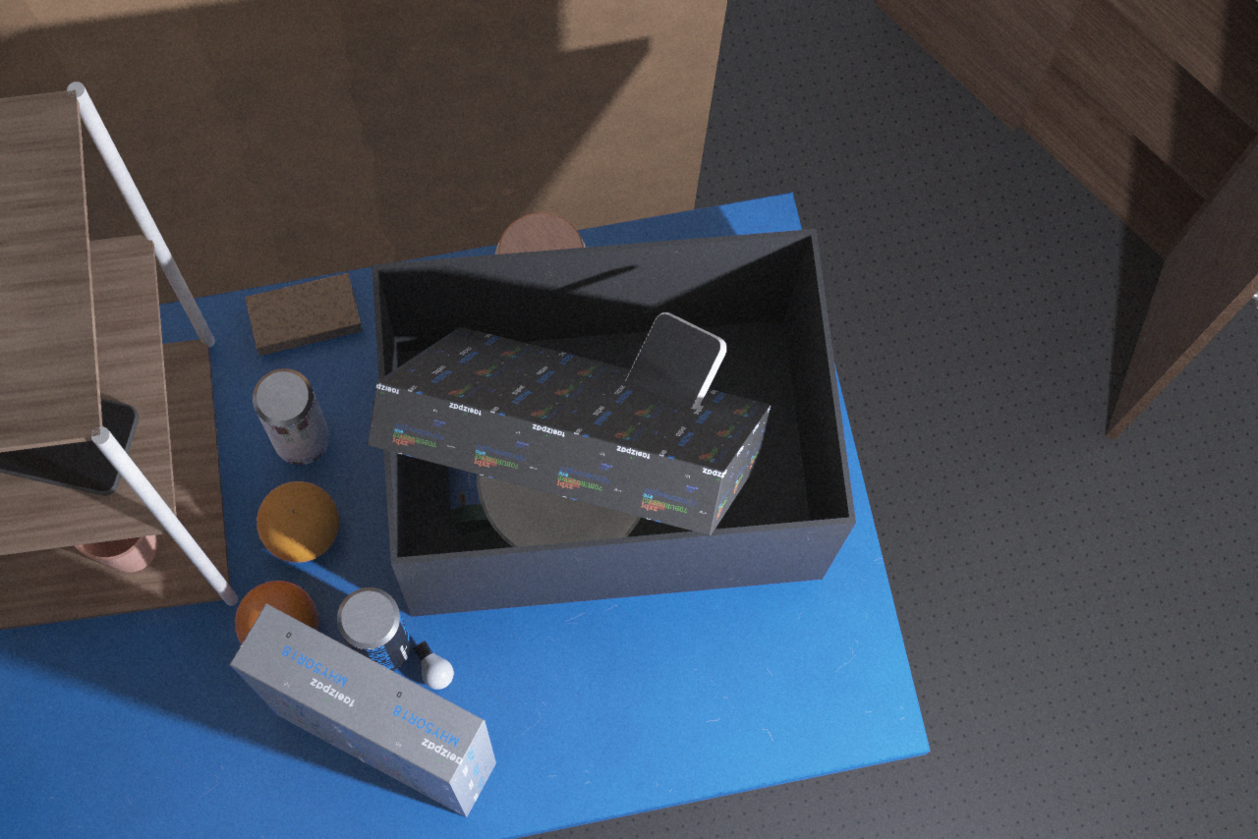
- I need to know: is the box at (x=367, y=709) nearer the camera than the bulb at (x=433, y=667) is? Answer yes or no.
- Yes.
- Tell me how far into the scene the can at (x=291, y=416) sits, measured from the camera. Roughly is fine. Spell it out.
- One hundred seventy-one centimetres.
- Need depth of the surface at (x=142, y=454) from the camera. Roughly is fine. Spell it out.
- One hundred fifty-six centimetres.
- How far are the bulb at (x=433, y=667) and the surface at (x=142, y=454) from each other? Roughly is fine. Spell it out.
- Thirty-five centimetres.
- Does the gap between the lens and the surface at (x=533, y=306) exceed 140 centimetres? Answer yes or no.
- Yes.
